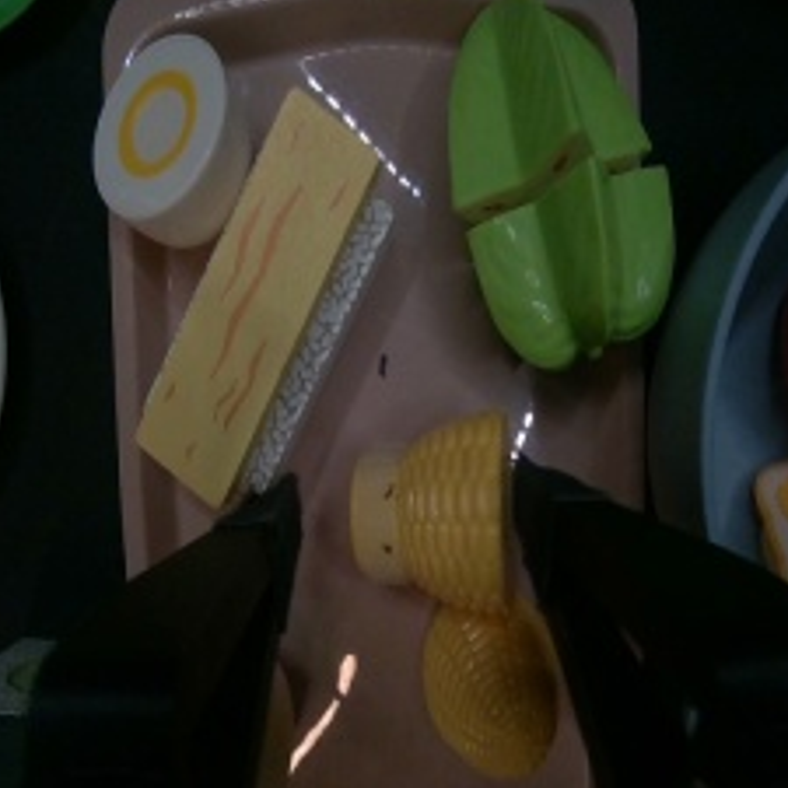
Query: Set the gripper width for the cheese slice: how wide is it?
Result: 28 millimetres
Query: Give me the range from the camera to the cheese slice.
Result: 143 millimetres
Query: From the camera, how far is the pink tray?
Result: 176 millimetres
